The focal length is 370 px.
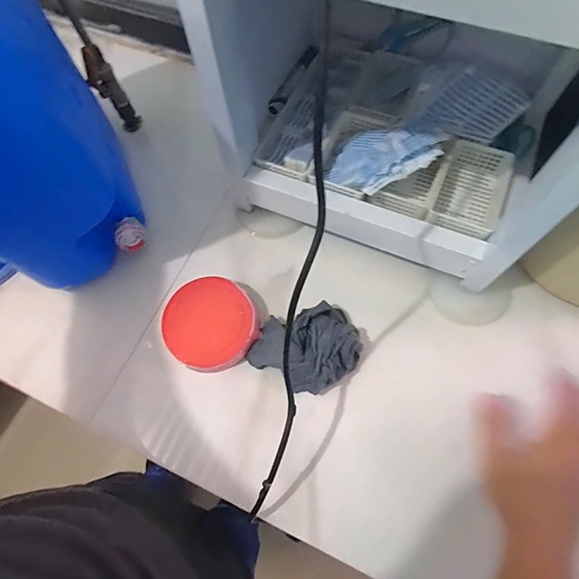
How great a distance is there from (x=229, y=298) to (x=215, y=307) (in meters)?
0.02

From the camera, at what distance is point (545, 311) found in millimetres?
475

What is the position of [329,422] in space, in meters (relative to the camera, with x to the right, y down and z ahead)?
(0.048, 0.159, 0.443)

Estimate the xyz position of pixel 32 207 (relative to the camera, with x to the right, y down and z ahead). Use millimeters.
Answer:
(-285, -91, 411)

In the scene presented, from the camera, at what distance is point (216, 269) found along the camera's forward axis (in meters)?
0.53

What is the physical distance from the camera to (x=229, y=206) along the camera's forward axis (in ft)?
1.80

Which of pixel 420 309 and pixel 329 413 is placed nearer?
pixel 329 413

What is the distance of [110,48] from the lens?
2.303 ft

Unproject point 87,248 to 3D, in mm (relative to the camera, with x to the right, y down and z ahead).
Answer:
(-266, -54, 488)

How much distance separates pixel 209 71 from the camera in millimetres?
344

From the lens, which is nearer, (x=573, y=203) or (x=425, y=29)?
(x=573, y=203)

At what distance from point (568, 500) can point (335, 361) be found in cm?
24.2

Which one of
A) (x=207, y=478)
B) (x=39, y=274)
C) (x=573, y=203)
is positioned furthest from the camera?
(x=39, y=274)

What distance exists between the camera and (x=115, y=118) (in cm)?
60.2

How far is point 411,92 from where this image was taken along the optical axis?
514 millimetres

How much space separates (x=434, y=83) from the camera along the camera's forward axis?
0.50 meters

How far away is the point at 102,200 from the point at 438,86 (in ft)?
1.53

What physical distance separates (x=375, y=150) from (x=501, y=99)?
18.4cm

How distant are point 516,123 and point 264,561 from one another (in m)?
1.36

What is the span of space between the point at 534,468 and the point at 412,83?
1.617 ft

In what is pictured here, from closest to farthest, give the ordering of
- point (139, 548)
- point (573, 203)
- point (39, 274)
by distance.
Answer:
point (573, 203) < point (139, 548) < point (39, 274)

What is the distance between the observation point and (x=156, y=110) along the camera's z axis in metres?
0.64

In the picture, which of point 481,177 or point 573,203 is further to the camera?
point 481,177
